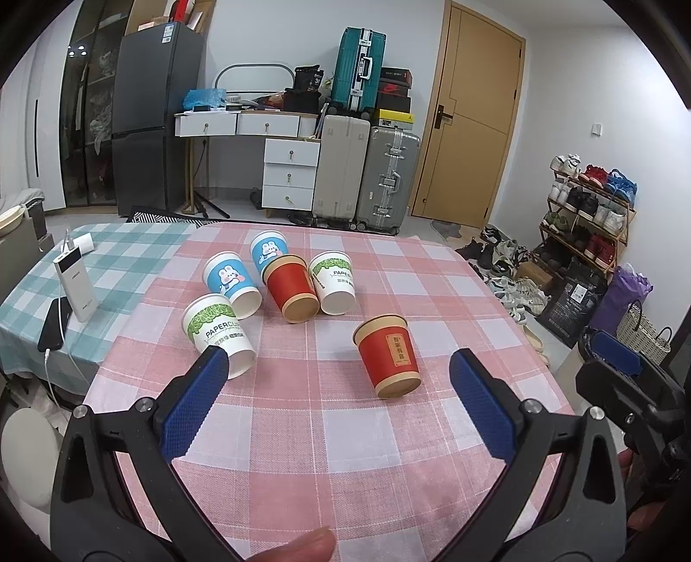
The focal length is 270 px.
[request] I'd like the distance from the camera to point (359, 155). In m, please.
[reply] 1.614 m
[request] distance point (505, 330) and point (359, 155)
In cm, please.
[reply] 148.2 cm
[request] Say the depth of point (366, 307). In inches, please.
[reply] 17.2 in
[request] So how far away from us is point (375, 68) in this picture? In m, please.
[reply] 1.346 m
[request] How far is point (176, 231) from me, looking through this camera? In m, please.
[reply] 0.733 m
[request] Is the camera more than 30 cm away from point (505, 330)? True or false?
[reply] true
